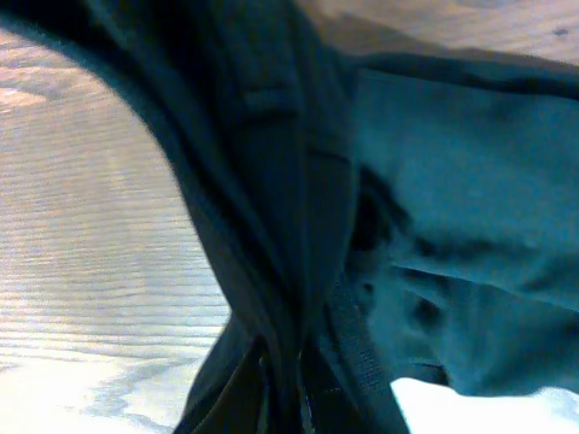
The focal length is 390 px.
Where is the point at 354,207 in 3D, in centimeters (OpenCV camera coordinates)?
(3.6, -0.5, 21.8)

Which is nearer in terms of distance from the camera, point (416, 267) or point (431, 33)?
point (431, 33)

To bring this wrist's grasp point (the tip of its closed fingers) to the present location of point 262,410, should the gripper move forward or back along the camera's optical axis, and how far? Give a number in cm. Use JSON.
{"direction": "back", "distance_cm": 3.3}

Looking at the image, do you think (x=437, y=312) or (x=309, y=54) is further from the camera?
(x=437, y=312)

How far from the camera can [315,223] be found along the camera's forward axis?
21.7 centimetres

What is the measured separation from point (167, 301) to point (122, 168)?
9.1 centimetres

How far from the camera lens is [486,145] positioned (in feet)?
0.660

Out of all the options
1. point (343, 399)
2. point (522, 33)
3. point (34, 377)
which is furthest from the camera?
point (34, 377)

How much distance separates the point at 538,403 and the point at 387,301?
0.109m

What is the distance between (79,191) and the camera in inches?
9.83

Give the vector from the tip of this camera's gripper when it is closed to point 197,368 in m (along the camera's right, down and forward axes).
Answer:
(-0.061, 0.069, 0.170)

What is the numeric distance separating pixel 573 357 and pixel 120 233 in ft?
0.910

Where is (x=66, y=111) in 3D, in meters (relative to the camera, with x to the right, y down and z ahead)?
(-0.138, -0.065, 0.239)

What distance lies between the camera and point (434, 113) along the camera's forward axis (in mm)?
203

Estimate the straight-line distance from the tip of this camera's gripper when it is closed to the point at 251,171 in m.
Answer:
0.133

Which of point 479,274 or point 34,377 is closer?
point 479,274

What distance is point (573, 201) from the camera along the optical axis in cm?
20.0

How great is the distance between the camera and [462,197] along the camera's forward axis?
0.210 m

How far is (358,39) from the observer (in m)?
0.204

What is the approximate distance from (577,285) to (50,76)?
32.4 centimetres

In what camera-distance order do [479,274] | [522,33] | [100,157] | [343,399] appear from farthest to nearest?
[100,157] > [479,274] > [522,33] > [343,399]

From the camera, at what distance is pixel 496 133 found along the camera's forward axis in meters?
0.200

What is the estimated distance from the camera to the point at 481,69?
0.650ft

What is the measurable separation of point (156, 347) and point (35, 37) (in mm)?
210

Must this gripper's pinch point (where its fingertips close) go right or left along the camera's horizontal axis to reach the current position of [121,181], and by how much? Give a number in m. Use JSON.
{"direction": "left", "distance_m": 0.103}

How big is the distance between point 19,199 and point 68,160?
0.048 meters

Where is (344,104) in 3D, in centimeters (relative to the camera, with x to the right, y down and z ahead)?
(2.9, -6.0, 20.8)
